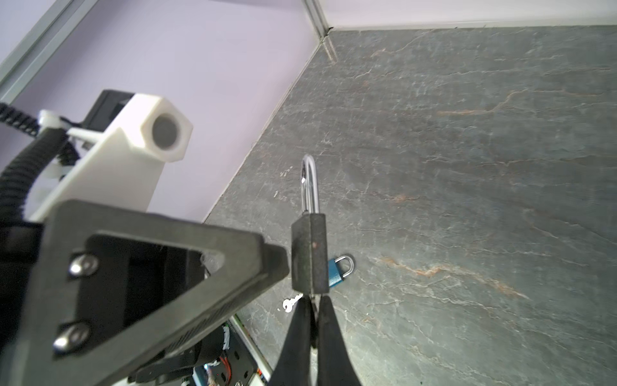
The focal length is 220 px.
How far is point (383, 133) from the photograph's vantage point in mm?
435

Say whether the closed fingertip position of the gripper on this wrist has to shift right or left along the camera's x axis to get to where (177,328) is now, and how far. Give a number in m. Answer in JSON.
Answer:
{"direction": "left", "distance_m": 0.047}

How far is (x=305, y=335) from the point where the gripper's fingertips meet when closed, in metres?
0.02

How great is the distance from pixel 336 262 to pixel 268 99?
1.567 feet

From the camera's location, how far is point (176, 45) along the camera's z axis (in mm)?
455

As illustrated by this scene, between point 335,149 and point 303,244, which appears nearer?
point 303,244

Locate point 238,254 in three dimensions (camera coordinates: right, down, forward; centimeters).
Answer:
(-2.9, 2.5, 8.5)

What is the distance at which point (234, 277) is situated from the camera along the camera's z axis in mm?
82

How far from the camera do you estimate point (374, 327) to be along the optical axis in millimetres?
317

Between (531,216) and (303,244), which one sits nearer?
(303,244)

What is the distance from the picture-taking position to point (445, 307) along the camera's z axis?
28.9cm

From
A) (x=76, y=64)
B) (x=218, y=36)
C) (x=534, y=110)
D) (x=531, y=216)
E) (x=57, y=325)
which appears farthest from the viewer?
(x=218, y=36)

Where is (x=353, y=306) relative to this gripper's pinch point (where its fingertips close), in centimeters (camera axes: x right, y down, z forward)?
(6.6, 12.7, 24.5)

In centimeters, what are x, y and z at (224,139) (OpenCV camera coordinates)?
(-23.6, -11.7, 58.6)

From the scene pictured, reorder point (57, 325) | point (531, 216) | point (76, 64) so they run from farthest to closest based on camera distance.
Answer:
1. point (76, 64)
2. point (531, 216)
3. point (57, 325)

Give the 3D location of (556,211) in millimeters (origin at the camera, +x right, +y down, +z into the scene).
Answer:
(310, 31, 274)

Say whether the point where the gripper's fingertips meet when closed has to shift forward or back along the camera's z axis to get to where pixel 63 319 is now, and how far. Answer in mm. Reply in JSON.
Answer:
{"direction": "back", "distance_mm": 21}

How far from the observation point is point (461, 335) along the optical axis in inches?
10.66

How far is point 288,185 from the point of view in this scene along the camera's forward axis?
0.50 meters

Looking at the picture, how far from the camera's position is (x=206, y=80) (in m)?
0.51

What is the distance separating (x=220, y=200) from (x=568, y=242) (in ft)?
2.14

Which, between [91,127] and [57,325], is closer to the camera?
[57,325]

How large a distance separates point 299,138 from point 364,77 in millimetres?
207

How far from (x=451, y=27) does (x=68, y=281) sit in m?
0.64

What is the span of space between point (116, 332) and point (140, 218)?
1.57 inches

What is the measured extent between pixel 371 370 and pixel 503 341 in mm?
163

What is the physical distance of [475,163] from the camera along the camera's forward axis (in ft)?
1.11
